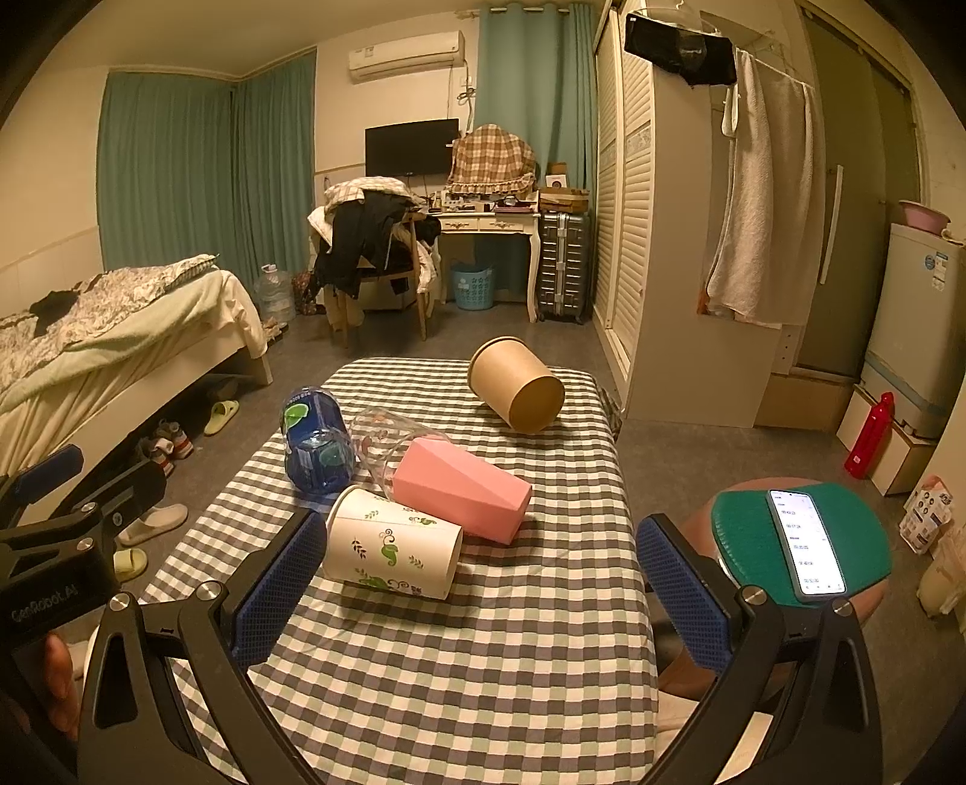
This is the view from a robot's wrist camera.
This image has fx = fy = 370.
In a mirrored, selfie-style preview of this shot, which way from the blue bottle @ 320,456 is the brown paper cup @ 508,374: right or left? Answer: Left.
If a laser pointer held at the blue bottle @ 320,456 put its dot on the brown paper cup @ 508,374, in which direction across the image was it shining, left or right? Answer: Right.
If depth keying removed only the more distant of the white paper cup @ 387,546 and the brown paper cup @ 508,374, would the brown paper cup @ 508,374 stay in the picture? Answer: No.
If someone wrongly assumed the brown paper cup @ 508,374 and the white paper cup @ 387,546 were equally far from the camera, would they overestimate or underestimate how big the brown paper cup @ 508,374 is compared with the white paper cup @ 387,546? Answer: Underestimate.
